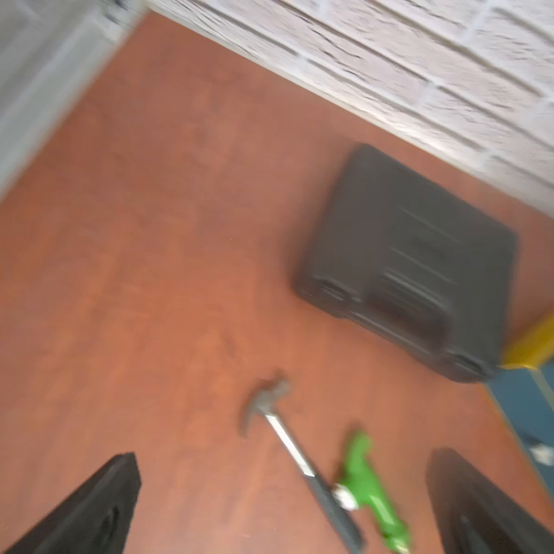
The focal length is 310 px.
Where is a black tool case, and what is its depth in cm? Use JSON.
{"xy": [408, 262], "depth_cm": 33.8}
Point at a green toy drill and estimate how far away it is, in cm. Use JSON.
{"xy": [358, 489], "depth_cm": 31.0}
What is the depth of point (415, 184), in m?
0.380
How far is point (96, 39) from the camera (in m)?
0.438
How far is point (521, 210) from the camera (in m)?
0.512
